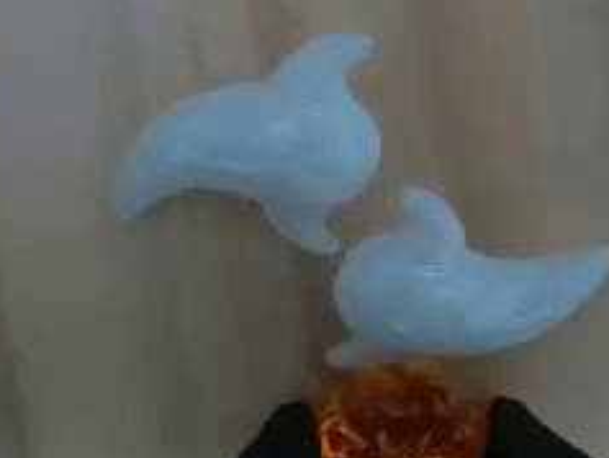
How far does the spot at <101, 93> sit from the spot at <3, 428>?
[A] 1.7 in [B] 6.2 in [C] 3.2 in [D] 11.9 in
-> [A]
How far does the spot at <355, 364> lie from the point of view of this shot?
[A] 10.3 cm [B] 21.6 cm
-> [A]
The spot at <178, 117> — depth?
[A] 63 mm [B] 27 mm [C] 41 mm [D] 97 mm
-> [D]
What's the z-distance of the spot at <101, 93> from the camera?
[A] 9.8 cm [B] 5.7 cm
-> [A]
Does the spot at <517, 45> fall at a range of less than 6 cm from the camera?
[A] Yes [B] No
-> [B]
